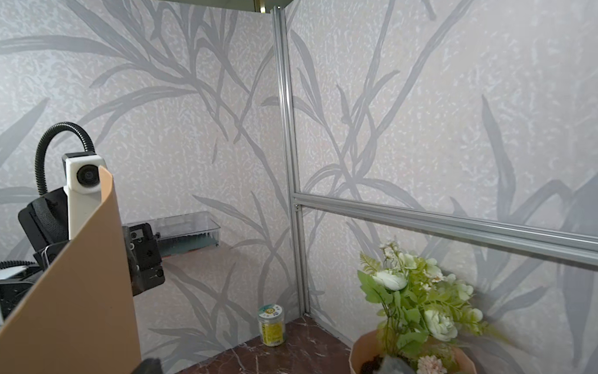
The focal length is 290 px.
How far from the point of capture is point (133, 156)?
0.737 meters

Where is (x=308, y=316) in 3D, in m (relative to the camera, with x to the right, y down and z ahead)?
(0.030, 0.424, 1.018)

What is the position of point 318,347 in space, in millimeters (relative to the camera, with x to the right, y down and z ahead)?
(53, 436, 842)

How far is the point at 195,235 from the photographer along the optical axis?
76.5 centimetres

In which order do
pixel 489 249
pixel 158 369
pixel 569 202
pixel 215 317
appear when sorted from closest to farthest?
pixel 158 369
pixel 569 202
pixel 489 249
pixel 215 317

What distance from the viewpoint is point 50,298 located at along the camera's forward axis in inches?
3.31

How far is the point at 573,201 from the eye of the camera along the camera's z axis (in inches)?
18.04

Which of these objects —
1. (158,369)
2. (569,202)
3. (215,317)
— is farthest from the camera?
(215,317)

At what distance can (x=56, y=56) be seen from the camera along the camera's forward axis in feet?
2.092

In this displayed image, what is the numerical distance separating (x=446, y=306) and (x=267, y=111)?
70.9 centimetres

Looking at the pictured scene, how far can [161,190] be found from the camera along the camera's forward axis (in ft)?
2.564

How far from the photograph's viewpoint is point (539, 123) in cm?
47.7

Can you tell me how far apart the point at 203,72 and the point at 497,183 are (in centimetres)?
74.0

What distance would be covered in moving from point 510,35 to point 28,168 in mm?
964

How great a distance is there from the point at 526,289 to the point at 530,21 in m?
0.385

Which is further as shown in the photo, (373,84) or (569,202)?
(373,84)

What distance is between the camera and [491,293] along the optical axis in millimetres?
559

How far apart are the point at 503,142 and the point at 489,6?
0.199m

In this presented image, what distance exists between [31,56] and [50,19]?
0.091 metres

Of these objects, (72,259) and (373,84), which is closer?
(72,259)

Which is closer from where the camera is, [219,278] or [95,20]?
[95,20]

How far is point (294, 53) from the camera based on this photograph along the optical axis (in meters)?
0.918

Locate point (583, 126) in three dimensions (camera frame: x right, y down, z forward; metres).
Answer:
(0.380, -0.074, 0.441)
